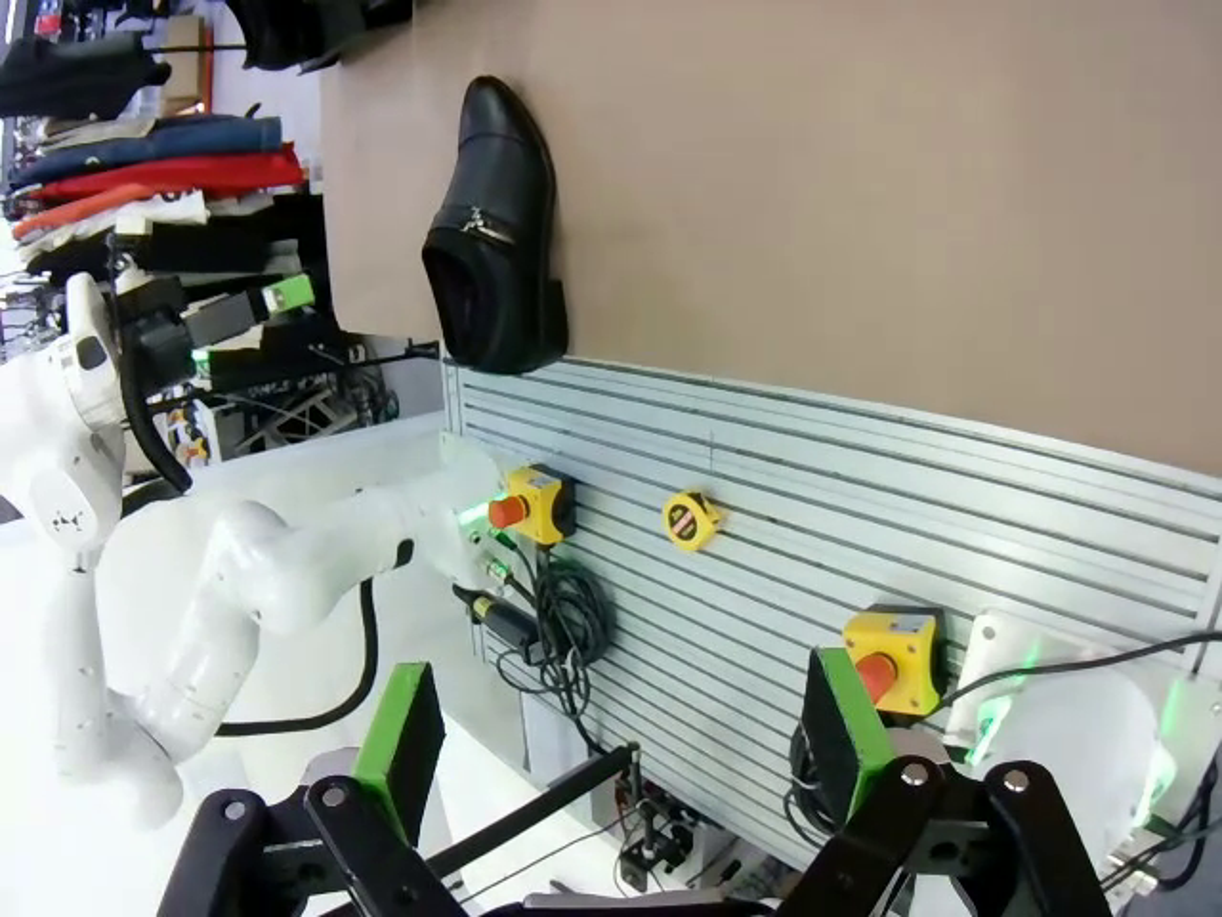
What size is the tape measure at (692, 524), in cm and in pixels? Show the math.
True span ≈ 5.8 cm
Endpoints: (669, 501), (708, 540)
Span in pixels = √((708 − 669)² + (540 − 501)²) = 55 px
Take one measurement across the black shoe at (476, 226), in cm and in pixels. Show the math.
True span ≈ 10.3 cm
Endpoints: (430, 231), (552, 220)
Span in pixels = √((552 − 430)² + (231 − 220)²) = 122 px
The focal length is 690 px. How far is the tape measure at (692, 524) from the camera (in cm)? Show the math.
Distance = focal length × true span / span in pixels = 690 × 5.8 / 55 = 72.8 cm
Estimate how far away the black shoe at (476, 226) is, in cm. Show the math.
Distance = focal length × true span / span in pixels = 690 × 10.3 / 122 = 58.3 cm
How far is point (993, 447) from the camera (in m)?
0.47
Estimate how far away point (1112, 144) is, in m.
0.25
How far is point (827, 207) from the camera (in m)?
0.39
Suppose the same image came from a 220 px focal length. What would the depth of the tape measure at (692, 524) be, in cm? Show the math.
Distance = focal length × true span / span in pixels = 220 × 5.8 / 55 = 23.2 cm
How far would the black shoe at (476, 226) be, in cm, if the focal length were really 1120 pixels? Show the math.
Distance = focal length × true span / span in pixels = 1120 × 10.3 / 122 = 94.6 cm
